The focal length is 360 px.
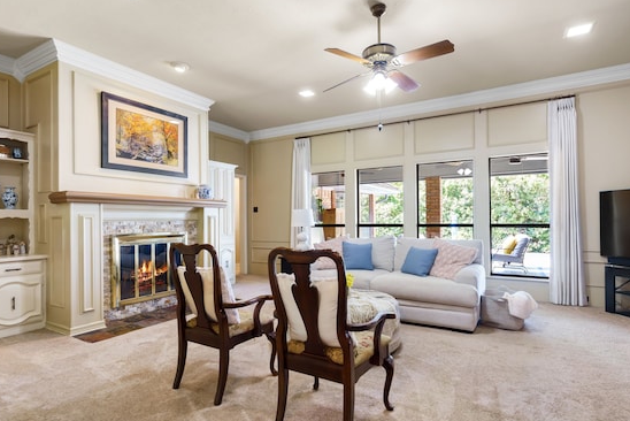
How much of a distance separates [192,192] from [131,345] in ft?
8.20

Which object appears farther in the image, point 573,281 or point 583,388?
point 573,281

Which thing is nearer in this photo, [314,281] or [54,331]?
[314,281]

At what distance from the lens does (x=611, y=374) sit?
2.65 meters

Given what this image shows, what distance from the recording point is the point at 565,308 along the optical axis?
4.53 meters

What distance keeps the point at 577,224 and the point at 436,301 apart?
2.42m

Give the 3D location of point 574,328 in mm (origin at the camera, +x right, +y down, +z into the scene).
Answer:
(2661, 1212, 3738)

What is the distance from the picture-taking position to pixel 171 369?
9.12 feet

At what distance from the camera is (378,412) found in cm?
215

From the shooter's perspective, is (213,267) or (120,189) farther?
(120,189)

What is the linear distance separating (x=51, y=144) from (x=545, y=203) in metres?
6.15

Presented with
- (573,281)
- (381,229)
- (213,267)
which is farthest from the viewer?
(381,229)

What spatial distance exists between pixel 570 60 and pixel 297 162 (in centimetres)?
437

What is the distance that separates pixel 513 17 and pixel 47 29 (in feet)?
14.4

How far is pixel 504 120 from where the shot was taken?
525cm

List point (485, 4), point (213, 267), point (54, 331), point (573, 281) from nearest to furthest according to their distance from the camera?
1. point (213, 267)
2. point (485, 4)
3. point (54, 331)
4. point (573, 281)

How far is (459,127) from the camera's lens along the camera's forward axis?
5.57 meters

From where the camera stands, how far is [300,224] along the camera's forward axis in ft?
18.7

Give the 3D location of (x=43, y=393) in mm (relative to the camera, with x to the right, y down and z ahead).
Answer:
(-1805, 1217, 2398)

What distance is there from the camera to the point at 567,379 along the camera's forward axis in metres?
2.59

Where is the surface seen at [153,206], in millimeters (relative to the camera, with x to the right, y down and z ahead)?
(-2037, -49, 4588)

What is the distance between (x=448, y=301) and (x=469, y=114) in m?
3.15

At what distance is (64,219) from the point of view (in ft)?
12.2
